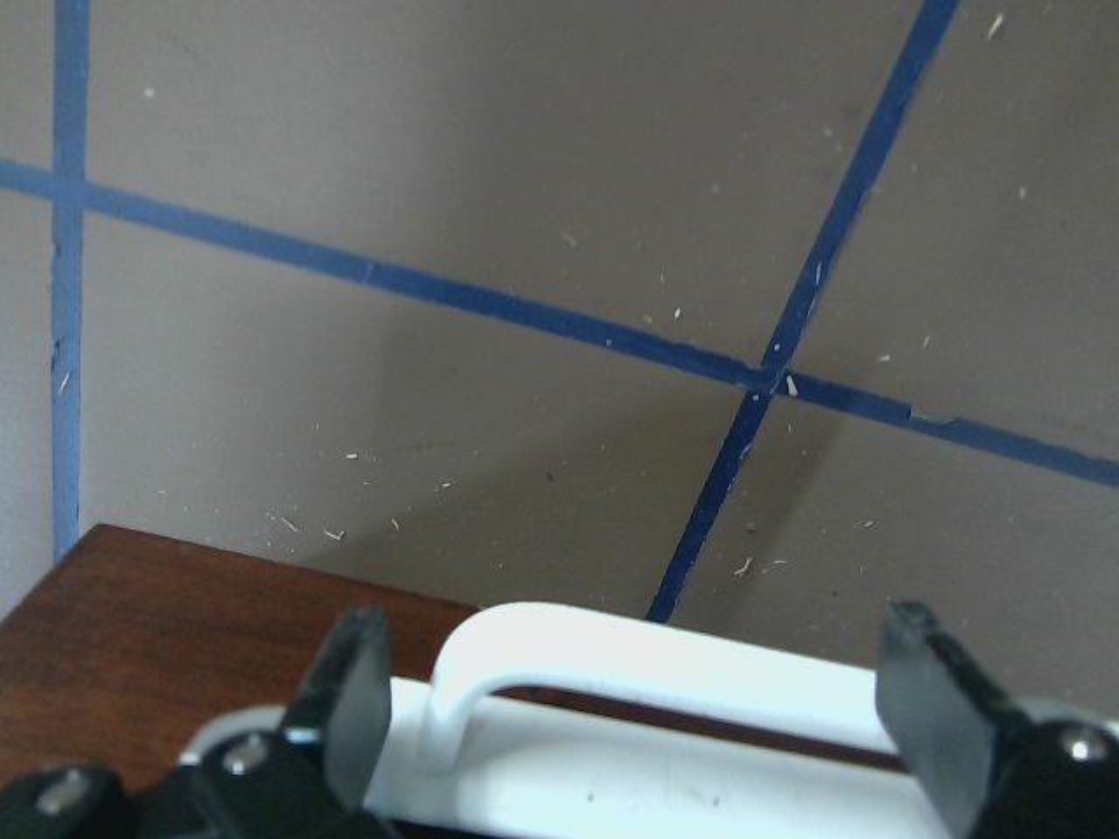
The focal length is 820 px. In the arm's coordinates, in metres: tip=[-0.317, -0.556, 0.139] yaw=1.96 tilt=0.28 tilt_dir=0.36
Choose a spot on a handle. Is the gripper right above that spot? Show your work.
Handle: at (549, 645)
Spot straight below the gripper: (632, 615)
Error right in the picture ≈ -0.015 m
Error up in the picture ≈ 0.003 m
Picture right, in the arm's axes = (cos(yaw), sin(yaw)) = (cos(1.96), sin(1.96)) = (-0.379, 0.925)
Picture up, in the arm's axes = (-sin(yaw), cos(yaw)) = (-0.925, -0.379)
Move = error right · picture right + error up · picture up = -0.015 · (-0.379, 0.925) + 0.003 · (-0.925, -0.379) = (0.003, -0.015) m
Target = tip + move = (-0.317, -0.556) + (0.003, -0.015) = (-0.314, -0.571) m
Length of the move = √(0.003² + (-0.015)²) = 0.015 m
Lined up (within 0.02 m)? 0.015 < 0.02, so yes
